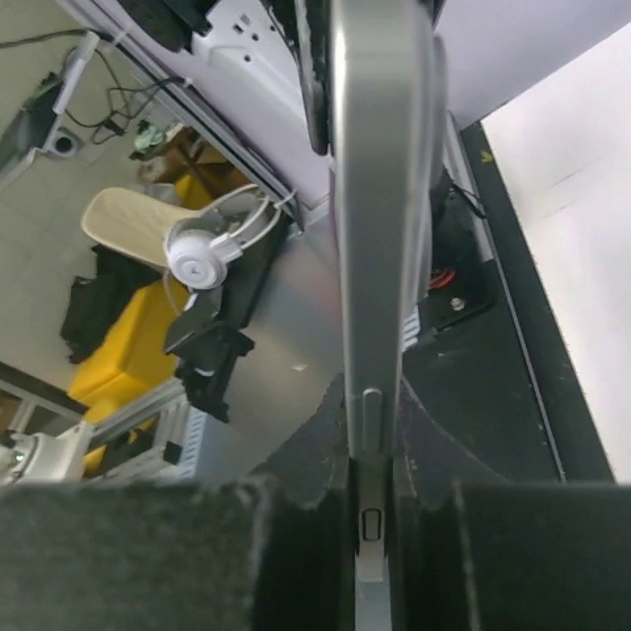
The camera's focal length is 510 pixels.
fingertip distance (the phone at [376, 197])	3.8 inches.
